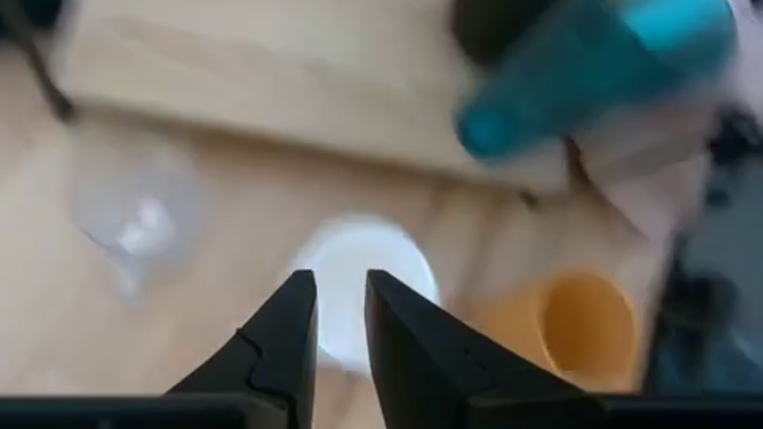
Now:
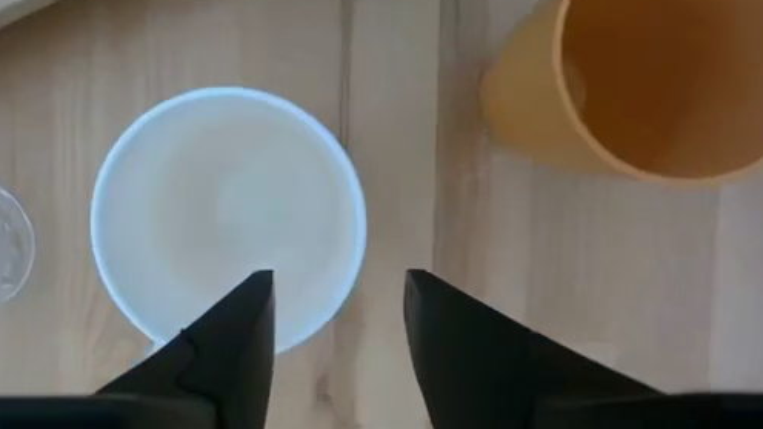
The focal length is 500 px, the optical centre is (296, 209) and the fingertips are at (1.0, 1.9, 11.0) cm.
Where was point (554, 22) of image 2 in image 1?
[532, 297]
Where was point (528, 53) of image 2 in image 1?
[508, 307]
